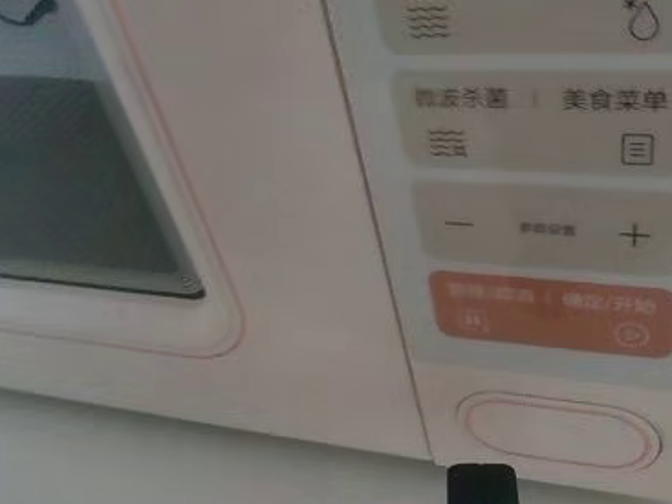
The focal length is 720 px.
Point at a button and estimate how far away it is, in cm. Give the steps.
Location: (557, 431)
Endpoints: (460, 418), (660, 445)
Span in pixels = √((660 − 460)² + (445 − 418)²) = 202 px
Physical span ≈ 5.5 cm
Distance = focal length × physical span / span in pixels = 720 × 5.5 / 202 = 19.6 cm
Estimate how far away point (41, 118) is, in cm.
18.2
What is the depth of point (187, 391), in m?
0.239
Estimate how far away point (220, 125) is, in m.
0.164
